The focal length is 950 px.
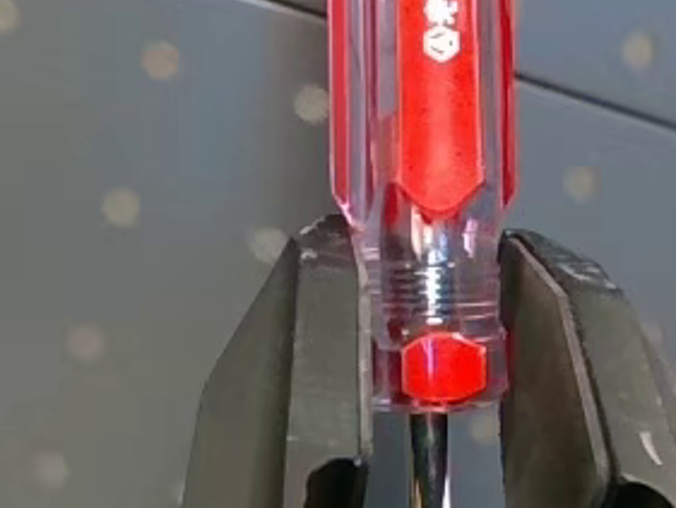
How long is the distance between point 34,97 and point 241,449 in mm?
88

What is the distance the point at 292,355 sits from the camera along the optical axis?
9.1 cm

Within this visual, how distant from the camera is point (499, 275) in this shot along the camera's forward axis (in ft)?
0.379

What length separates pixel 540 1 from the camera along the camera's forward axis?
0.155 metres

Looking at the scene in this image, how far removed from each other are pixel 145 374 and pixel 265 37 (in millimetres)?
61

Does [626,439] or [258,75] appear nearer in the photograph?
[626,439]

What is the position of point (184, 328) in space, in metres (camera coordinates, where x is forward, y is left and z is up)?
(0.163, 0.026, -0.013)

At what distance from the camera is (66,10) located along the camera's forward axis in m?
0.146

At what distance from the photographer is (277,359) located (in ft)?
0.300

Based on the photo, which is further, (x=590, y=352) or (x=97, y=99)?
(x=97, y=99)

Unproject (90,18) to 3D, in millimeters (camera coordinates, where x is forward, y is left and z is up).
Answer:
(147, 38, 37)

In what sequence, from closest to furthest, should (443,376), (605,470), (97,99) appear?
(605,470) < (443,376) < (97,99)

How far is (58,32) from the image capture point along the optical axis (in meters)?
0.147

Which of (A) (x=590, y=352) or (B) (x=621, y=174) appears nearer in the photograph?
(A) (x=590, y=352)

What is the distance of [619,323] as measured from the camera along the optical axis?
0.317ft

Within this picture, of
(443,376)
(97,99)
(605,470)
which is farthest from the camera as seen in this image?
(97,99)

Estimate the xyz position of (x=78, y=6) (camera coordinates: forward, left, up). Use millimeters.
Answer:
(146, 40, 38)

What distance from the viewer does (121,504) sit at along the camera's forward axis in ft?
0.564

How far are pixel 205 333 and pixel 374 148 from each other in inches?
2.44

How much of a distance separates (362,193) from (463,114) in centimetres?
1.6

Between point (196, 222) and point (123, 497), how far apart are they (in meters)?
0.052

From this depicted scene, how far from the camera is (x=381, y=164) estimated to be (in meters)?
0.114

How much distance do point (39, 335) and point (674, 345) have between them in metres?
0.113
